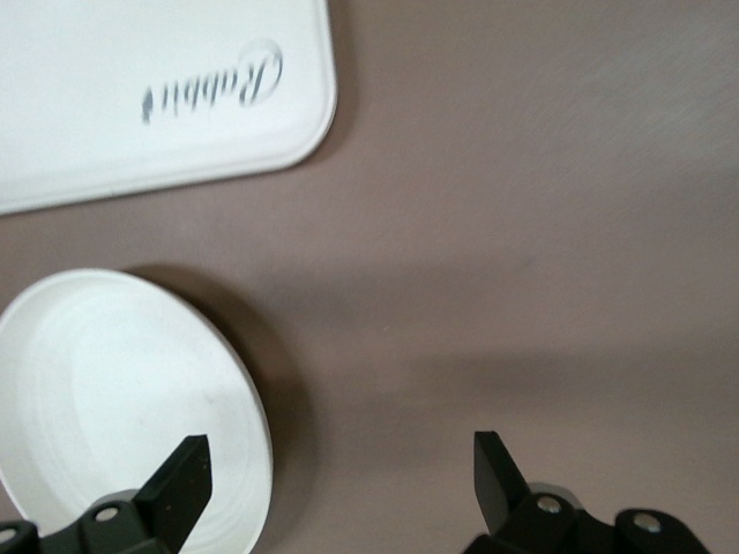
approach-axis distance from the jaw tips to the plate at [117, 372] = 11.0 centimeters
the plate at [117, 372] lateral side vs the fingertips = Left
